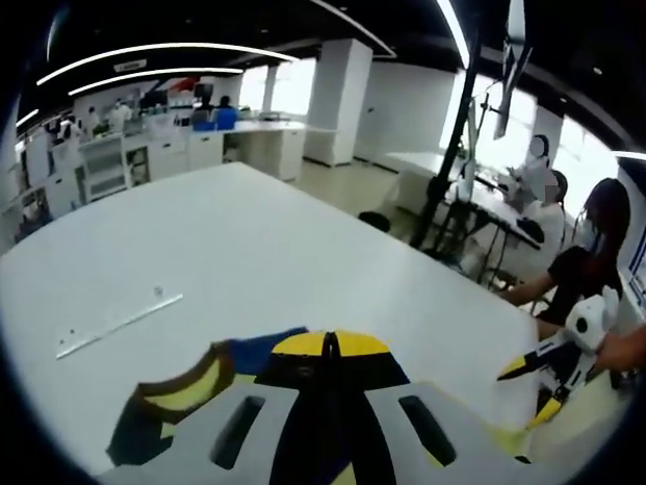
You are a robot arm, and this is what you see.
In the real scene, point <472, 130> and point <480, 104> are separated by 1.10 m, point to point.
The range from the camera to point <354, 55> is 2.86 m.
Of point <480, 104> and point <345, 84>, the one nearer the lens is point <480, 104>.
The image puts point <472, 130> at a depth of 0.40 m.
The distance between the camera and point <405, 221> comes out to 2.45 m.
The z-distance from the camera to point <335, 188> is 2.99 m.
The camera sees point <408, 148> at a depth of 3.92 m.
The real-world distance between point <405, 221> and point <345, 84> is approximately 2.66 m.
